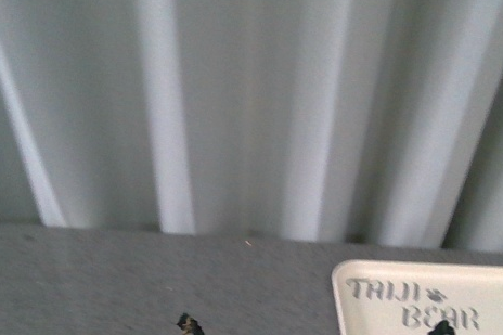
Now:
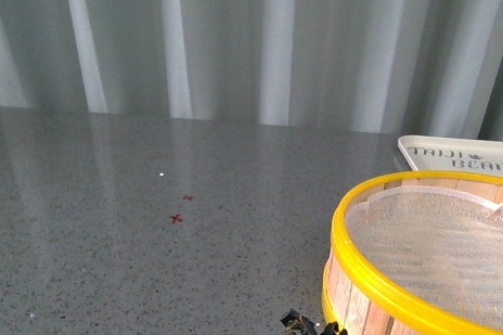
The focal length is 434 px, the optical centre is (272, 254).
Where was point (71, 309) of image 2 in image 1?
out of view
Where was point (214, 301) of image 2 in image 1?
out of view
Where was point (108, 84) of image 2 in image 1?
out of view
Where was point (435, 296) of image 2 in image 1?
out of view
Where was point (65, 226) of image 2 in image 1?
out of view
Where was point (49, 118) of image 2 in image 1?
out of view
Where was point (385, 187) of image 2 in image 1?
out of view
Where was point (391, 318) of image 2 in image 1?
out of view
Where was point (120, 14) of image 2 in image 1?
out of view
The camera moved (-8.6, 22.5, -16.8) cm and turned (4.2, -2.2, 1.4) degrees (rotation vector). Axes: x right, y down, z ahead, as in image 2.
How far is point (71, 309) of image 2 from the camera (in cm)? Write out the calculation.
In image 1: out of view, so can't triangulate
Estimated depth ~ 29.4 cm
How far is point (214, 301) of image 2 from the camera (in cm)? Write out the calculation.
In image 1: out of view, so can't triangulate
Estimated depth ~ 31.0 cm
